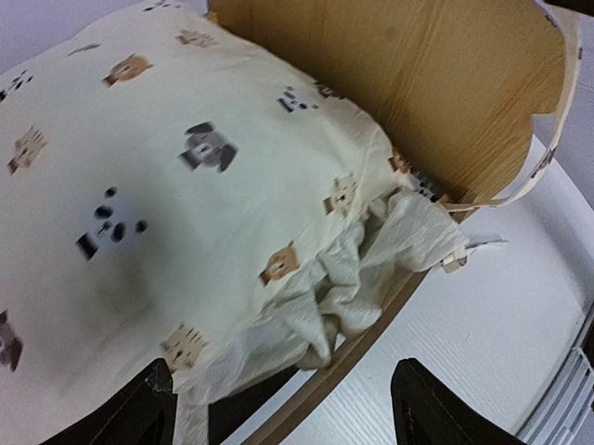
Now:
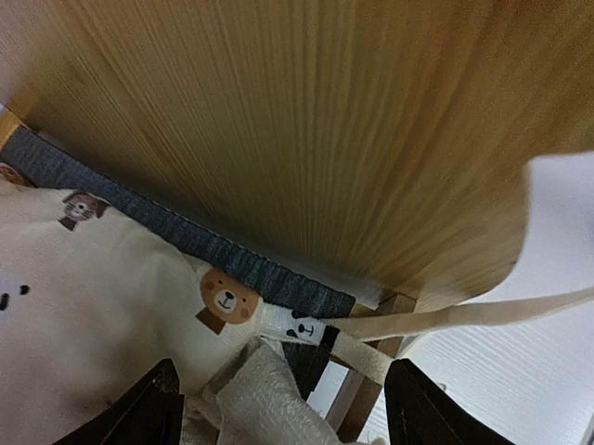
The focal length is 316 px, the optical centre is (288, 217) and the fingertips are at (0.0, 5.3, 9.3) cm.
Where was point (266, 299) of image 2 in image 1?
[411, 170]
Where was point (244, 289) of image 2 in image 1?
[406, 160]
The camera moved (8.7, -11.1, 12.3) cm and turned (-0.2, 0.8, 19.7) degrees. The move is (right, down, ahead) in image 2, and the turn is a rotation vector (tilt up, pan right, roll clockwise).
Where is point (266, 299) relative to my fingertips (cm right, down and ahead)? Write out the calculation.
Match in image 1: (411, 170)
Lens distortion: small
With the camera's turn undone = (411, 170) rotated by (0.2, -0.8, -19.7) degrees = (383, 131)
Parallax in y = 131 - 299 = -168 px
Pixels from centre = 131 - 217 = -86 px
Depth = (focal length · move down - pixels from centre · move ahead) / parallax = (316 · (-11.1) - (-86) · 12.3) / (-168) = (-3507.6 - (-1057.8)) / (-168) = -2449.8 / (-168) = 14.6 cm
Right of the camera = (x - centre x) · depth / focal length = (266 - 288) · 14.6 / 316 = -1.0 cm
Down from the camera = (y - centre y) · depth / focal length = (299 - 217) · 14.6 / 316 = 3.8 cm
Offset = (right, down, depth) - fingertips = (-1.0, 3.8, 14.6) - (0.0, 5.3, 9.3) = (-1.0, -1.5, 5.3) cm
Would closing now pinch that exact spot? no
